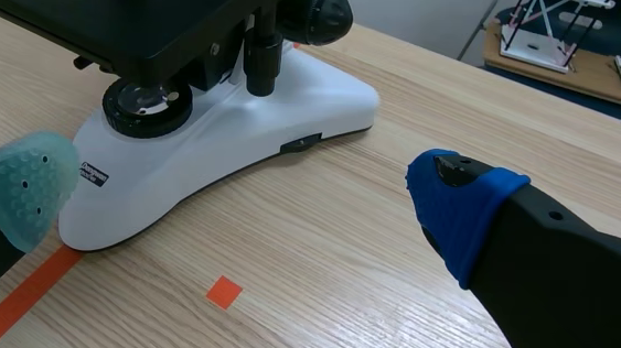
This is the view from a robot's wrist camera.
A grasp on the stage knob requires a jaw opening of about 0.025m.
